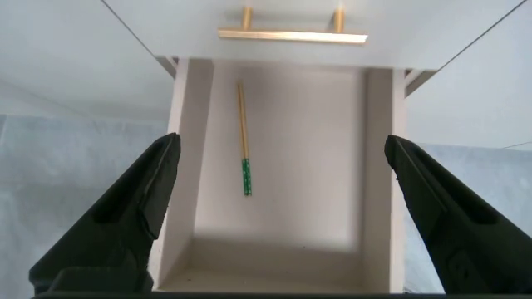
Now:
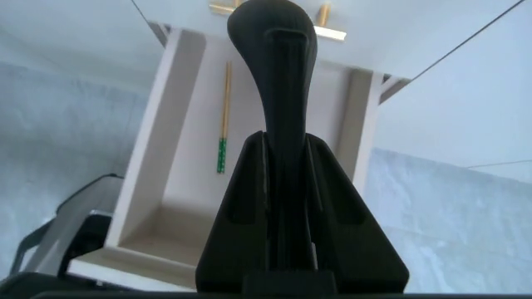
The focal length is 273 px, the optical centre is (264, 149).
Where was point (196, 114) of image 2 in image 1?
[214, 139]
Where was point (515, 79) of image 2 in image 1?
out of view
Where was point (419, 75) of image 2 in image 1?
[445, 65]
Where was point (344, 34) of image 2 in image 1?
[365, 36]
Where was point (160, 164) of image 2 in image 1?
[187, 197]
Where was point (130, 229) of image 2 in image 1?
[166, 269]
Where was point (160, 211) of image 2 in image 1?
[193, 244]
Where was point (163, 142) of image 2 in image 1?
[186, 174]
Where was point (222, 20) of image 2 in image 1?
[230, 43]
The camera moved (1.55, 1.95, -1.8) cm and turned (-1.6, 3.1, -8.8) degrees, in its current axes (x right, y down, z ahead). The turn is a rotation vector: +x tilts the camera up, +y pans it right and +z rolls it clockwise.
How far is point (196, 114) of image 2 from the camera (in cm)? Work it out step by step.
In image 1: (214, 139)
Lens distortion: small
With the camera's turn undone = (214, 139) rotated by (1.6, -3.1, 8.8) degrees = (201, 122)
Disparity in y = 122 - 114 = 8 px, too small to triangulate
Estimated depth ~ 55.9 cm
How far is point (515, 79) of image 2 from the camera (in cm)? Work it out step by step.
In image 1: out of view, so can't triangulate
Estimated depth ~ 32.4 cm
